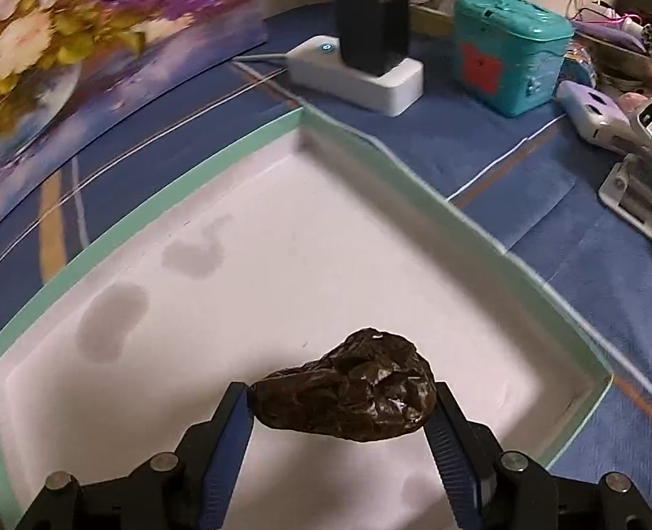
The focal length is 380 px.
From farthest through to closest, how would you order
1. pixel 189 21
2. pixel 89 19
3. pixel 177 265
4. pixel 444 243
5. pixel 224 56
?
pixel 224 56 → pixel 189 21 → pixel 89 19 → pixel 177 265 → pixel 444 243

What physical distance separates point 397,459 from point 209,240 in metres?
0.160

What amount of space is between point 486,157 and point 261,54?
26.8 cm

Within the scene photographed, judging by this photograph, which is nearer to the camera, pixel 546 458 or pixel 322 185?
pixel 546 458

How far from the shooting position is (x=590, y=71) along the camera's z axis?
0.254 m

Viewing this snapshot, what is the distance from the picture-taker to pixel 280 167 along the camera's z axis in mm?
242

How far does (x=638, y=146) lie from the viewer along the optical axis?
0.208m

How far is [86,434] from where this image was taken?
16.2 centimetres

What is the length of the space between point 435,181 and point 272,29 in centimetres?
33.2

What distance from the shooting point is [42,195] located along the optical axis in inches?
11.54

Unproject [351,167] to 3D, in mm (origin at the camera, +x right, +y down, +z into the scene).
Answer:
(15, -59, 220)

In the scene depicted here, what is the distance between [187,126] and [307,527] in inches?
12.11

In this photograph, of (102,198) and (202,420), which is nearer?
(202,420)

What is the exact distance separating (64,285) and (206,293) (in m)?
0.099

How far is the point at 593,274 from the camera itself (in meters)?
0.174

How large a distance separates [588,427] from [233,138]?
0.298 m

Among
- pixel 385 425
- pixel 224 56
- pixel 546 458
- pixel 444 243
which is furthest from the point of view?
pixel 224 56

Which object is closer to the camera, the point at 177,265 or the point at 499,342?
the point at 499,342

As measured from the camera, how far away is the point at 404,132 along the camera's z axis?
254mm

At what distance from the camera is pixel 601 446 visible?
4.92 inches

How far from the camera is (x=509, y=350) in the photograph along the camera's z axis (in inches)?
6.28

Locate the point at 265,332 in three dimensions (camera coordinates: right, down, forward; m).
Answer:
(-0.030, 0.033, 0.181)

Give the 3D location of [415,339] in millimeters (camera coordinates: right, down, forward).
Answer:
(42, 34, 169)
